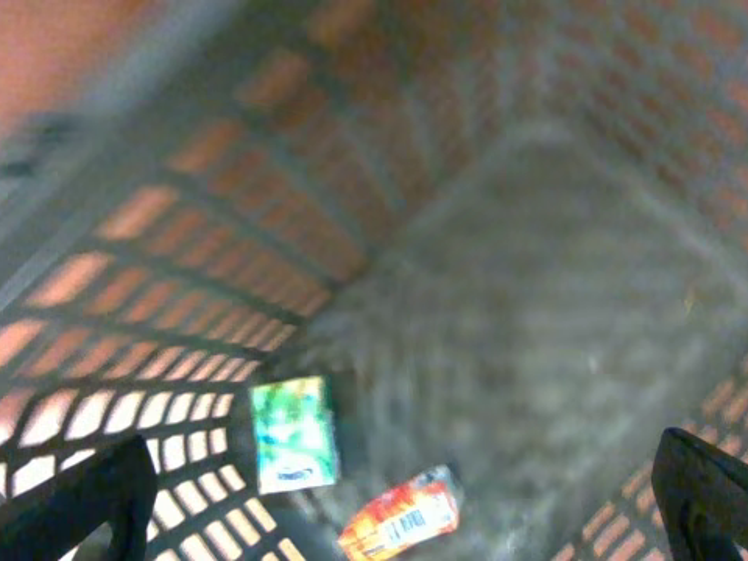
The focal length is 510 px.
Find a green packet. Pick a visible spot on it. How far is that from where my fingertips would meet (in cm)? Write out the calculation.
Where the fingertips would meet: pixel (403, 461), depth ≈ 9.5 cm
Green packet: pixel (290, 405), depth ≈ 34.5 cm
Ahead = object depth − fingertip depth = 34.5 − 9.5 = 25.0 cm
Right of the fingertips ≈ -8.0 cm
Down from the fingertips ≈ 5.0 cm
Distance = √(ahead² + right² + down²) = √(25.0² + (-8.0)² + 5.0²) = 26.7 cm
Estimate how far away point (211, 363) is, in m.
0.31
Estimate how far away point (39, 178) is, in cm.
15.1
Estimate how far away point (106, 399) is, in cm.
24.6
